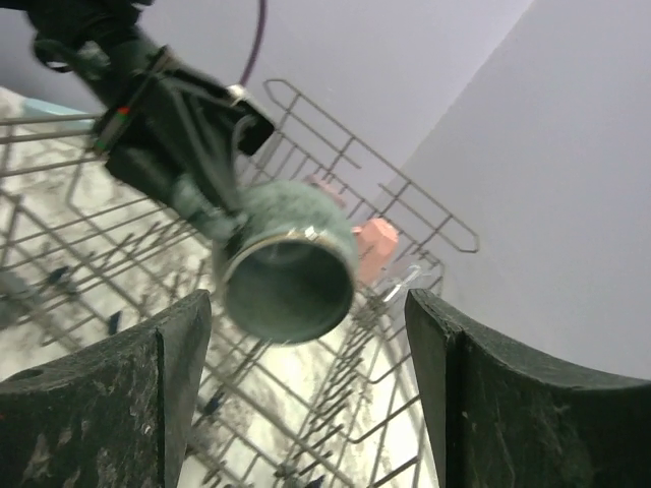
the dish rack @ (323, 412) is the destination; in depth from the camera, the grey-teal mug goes farther
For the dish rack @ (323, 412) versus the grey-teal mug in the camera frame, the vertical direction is down.
